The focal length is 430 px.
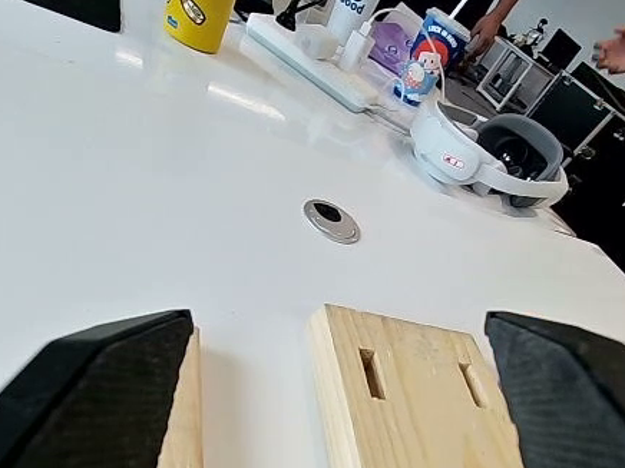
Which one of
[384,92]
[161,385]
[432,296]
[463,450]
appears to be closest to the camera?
[161,385]

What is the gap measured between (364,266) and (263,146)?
0.572 feet

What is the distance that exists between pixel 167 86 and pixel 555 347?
465 millimetres

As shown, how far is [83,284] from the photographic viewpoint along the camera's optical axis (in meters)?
0.235

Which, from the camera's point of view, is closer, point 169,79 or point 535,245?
point 169,79

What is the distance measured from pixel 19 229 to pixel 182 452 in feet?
0.519

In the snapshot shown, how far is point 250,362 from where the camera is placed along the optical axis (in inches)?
9.47

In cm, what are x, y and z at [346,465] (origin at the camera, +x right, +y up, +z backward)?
(1.6, -11.1, -19.5)

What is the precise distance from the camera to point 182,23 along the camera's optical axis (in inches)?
22.14

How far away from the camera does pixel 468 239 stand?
527 millimetres

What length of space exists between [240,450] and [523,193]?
586mm

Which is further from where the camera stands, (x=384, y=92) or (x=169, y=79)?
(x=384, y=92)

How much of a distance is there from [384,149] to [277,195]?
28.8 centimetres

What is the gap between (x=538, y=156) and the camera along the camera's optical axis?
73.2cm

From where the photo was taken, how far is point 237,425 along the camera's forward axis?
0.678ft

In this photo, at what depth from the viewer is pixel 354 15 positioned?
0.955 m

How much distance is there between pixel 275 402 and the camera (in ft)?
0.743

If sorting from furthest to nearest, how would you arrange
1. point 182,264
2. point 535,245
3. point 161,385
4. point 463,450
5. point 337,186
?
point 535,245 > point 337,186 > point 182,264 > point 463,450 > point 161,385

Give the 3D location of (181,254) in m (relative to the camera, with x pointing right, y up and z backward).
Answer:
(-0.084, -0.014, -0.285)

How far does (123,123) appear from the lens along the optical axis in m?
0.374

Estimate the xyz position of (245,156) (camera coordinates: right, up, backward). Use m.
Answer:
(-0.062, 0.071, -0.427)

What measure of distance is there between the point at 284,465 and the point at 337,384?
0.050 meters

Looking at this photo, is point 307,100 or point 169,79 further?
point 307,100
